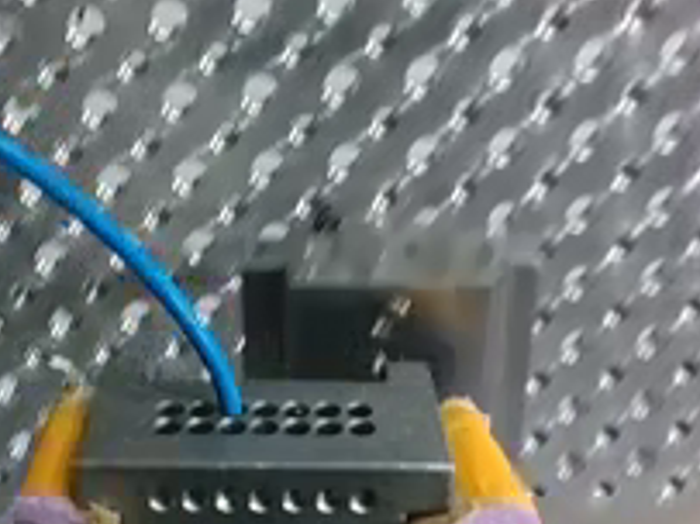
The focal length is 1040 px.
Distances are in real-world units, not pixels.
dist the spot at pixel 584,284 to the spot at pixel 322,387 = 167 millimetres.
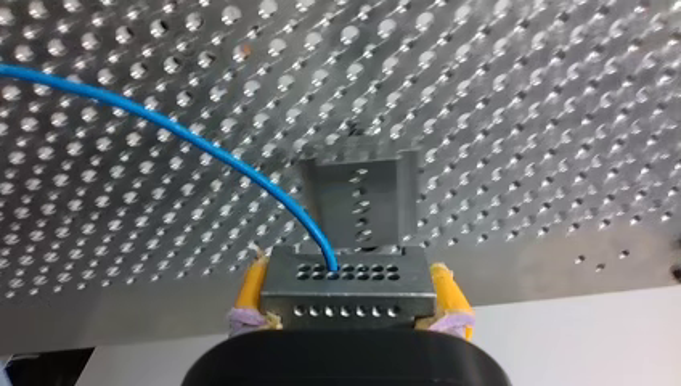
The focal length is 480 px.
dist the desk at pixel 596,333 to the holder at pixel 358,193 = 493 millimetres.
